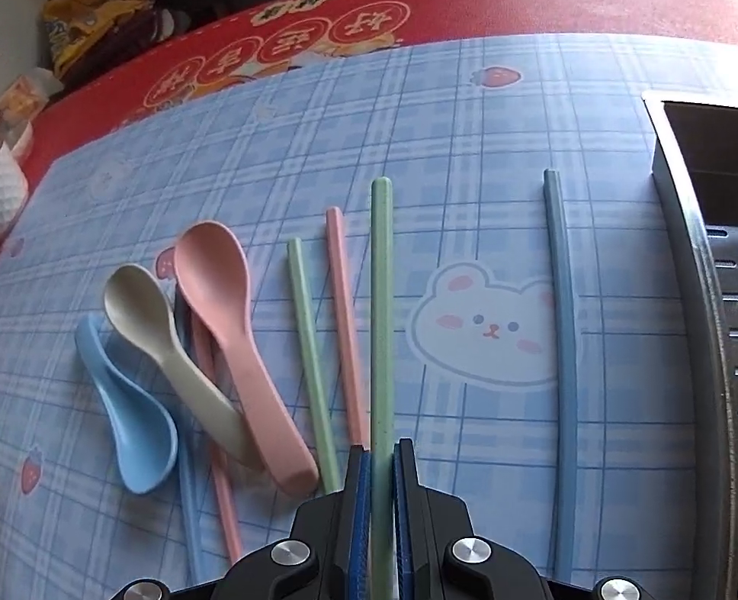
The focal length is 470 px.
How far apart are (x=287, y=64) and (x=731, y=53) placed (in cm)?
34.0

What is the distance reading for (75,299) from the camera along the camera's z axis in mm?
284

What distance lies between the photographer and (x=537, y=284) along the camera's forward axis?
177 millimetres

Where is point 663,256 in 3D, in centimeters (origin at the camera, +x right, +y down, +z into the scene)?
(12.0, -2.0, 16.5)

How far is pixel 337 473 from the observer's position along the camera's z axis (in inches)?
6.28

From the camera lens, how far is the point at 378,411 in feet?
0.41

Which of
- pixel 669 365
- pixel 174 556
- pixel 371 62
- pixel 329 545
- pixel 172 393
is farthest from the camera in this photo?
pixel 371 62

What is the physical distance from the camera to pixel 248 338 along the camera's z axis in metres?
0.19

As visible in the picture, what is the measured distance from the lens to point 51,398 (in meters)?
0.24

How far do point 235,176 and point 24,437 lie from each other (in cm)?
21.9

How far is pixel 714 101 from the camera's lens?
5.88 inches

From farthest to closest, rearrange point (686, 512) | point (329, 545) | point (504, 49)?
point (504, 49)
point (686, 512)
point (329, 545)

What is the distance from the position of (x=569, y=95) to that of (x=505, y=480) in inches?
8.16

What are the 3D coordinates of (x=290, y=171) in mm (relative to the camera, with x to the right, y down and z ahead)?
(-45, -75, 266)

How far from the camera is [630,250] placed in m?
0.17

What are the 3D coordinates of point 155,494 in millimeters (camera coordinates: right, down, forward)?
(-97, 85, 183)

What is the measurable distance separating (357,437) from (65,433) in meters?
0.18

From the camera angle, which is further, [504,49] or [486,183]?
[504,49]

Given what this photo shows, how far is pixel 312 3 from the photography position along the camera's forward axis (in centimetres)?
42.4

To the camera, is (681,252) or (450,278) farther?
(450,278)

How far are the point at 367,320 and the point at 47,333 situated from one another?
0.795 ft

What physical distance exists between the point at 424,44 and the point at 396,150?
4.74 inches

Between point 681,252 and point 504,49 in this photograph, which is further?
point 504,49
